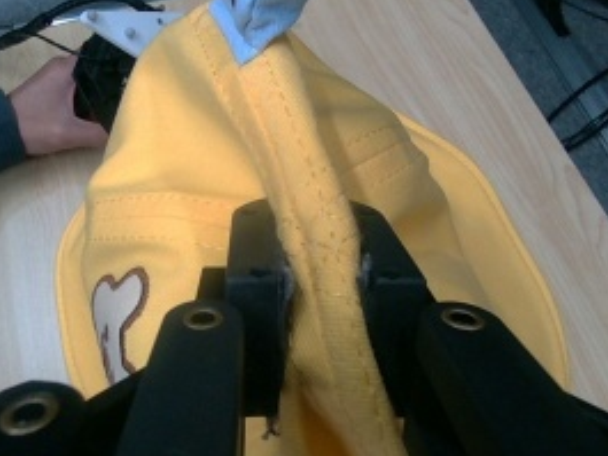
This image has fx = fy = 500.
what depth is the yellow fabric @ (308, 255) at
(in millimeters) The yellow fabric @ (308, 255) sits about 90 mm away.
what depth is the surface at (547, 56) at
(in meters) Around 1.343 m.
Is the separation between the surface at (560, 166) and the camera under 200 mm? No.
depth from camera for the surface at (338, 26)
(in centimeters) Somewhere near 53.7 cm.
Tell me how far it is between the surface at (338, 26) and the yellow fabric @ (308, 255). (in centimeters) It's about 50.1 cm.
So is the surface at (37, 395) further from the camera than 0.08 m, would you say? No.
